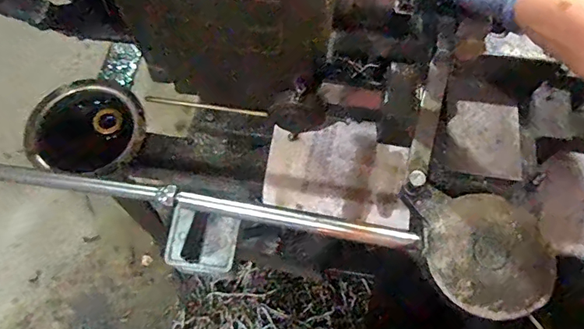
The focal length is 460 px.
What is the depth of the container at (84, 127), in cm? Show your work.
Edges: (24, 129), (146, 128)
Physical size ≈ 14.5 cm
Apparent size = √((146 - 24)² + (129 - 128)²) = 122 px
Distance from the camera = focal length × physical size / apparent size = 460 × 14.5 / 122 = 54.7 cm
